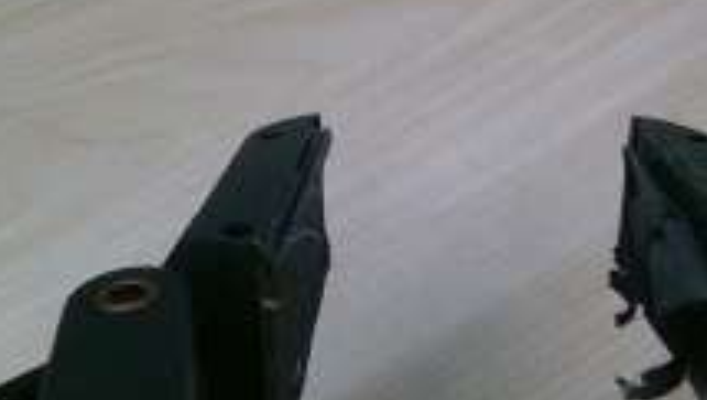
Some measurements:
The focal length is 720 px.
- How much distance lies between pixel (x=517, y=153) and pixel (x=71, y=239), point to point (m)? Format: JSON
- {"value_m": 0.096}
- Find which of pixel (x=665, y=18) and pixel (x=71, y=239) lies farther from the camera. Format: JSON
- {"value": "pixel (x=665, y=18)"}
- What's the z-distance of pixel (x=517, y=153) from the camera (m)? Format: JSON
- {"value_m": 0.158}
